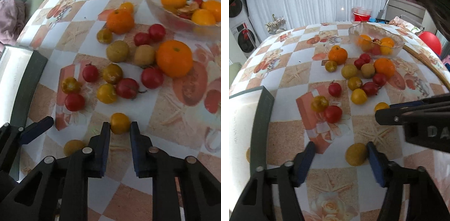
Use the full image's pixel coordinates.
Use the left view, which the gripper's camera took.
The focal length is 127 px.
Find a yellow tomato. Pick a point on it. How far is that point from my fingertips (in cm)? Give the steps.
Where the fingertips would meet: pixel (120, 129), depth: about 12.9 cm
Yellow tomato: pixel (120, 123), depth: about 11.8 cm
Ahead = object depth - fingertip depth = 11.8 - 12.9 = -1.1 cm
Right of the fingertips: about 0.0 cm
Down from the fingertips: about -0.9 cm
Straight-line distance = sqrt(ahead^2 + right^2 + down^2) = sqrt((-1.1)^2 + 0.0^2 + (-0.9)^2) = 1.4 cm
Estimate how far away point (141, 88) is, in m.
0.137
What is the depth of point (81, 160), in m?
0.069
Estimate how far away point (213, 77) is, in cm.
11.4
